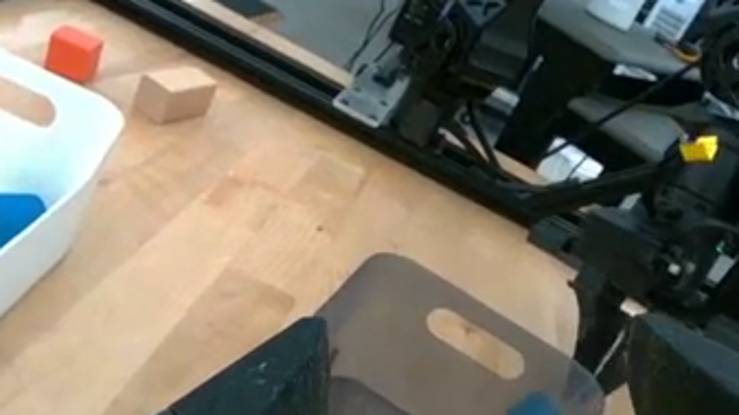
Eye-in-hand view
Checking: how far is point column 558, row 376 from my camera right now? Tell me briefly.
Looks like 36.0 centimetres.
Which of the two, point column 621, row 413 or point column 145, row 372, is further from the camera? Answer in a sentence.
I think point column 621, row 413.
Quick one: point column 685, row 282 or point column 323, row 137, which is farther out from the camera? Answer in a sentence.
That's point column 323, row 137.
How far away from the viewer does point column 253, row 154 sit? Answer in a sentence.
Its depth is about 57.4 centimetres.
What depth does the camera see point column 498, row 258 at? Tell me briefly.
Close to 61.0 centimetres.
